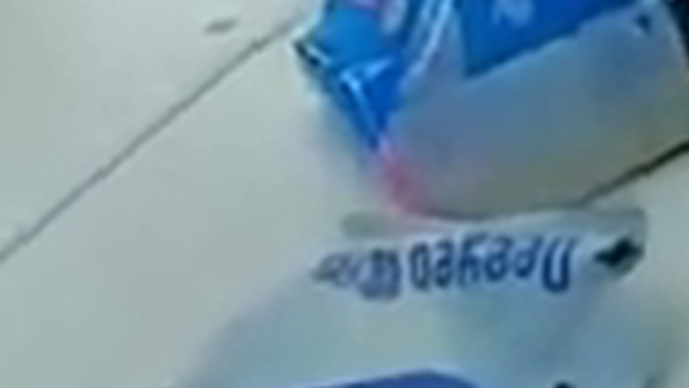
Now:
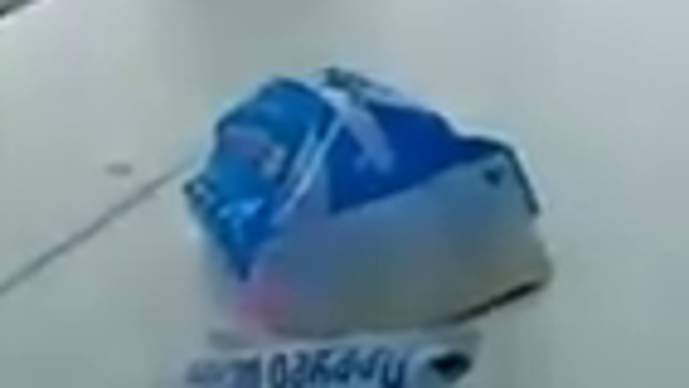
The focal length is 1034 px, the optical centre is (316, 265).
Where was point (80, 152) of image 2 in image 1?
[177, 11]
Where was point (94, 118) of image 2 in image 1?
out of view
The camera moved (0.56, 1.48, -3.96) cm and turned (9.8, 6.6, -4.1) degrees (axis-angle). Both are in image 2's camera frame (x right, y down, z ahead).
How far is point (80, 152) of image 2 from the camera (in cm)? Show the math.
Match in image 1: (177, 11)
Lens distortion: too large to triangulate
Depth by eye ≈ 61.4 cm
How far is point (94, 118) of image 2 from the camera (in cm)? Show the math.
Match in image 1: out of view, so can't triangulate
Depth by eye ≈ 67.1 cm
